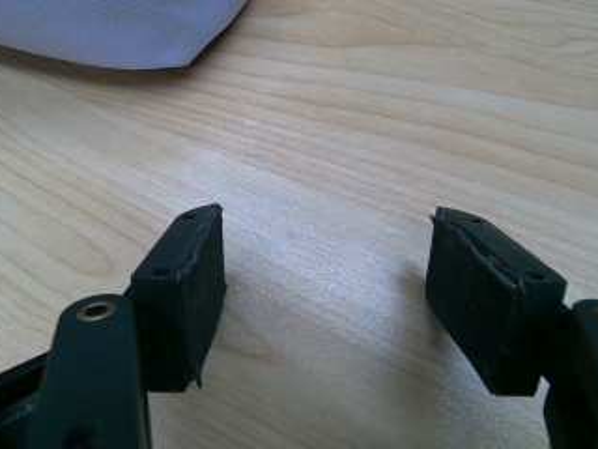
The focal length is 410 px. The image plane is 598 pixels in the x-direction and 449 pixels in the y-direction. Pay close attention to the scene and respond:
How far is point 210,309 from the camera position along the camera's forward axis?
8.2 cm

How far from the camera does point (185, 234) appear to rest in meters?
0.078

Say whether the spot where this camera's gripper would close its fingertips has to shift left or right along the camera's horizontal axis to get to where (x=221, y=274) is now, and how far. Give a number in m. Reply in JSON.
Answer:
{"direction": "left", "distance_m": 0.025}

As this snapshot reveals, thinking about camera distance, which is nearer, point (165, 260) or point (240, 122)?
point (165, 260)

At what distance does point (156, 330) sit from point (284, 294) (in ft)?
0.150

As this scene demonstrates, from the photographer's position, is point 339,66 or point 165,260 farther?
point 339,66

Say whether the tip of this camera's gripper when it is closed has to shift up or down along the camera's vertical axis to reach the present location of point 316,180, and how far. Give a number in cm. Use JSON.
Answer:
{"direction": "up", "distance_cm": 2.0}

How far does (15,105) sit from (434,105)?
146 mm

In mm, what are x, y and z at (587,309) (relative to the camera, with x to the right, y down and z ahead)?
(45, 13, 64)

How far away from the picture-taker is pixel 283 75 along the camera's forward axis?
0.149 meters

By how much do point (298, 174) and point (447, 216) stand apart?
0.054 meters

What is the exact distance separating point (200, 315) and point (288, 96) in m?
0.094

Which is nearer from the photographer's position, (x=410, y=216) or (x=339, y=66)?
(x=410, y=216)

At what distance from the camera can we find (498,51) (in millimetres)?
157

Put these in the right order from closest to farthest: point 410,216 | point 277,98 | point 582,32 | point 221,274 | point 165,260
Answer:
point 165,260 < point 221,274 < point 410,216 < point 277,98 < point 582,32

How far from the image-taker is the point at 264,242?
11.5 centimetres

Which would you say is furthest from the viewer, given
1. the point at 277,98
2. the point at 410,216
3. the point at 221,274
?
the point at 277,98

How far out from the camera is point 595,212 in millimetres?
122

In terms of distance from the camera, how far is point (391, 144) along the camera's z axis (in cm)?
13.3

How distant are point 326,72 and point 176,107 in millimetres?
56

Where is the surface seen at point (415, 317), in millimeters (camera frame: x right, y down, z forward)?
(30, 24, 105)

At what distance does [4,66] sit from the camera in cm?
14.9

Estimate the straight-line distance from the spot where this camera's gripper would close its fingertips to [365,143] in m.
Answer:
0.042

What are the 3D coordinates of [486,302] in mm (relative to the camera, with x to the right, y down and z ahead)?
(33, 13, 71)

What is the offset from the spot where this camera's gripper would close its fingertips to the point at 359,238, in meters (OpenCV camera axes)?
(0.010, -0.002, 0.004)

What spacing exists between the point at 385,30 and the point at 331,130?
0.058 meters

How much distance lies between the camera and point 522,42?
160 millimetres
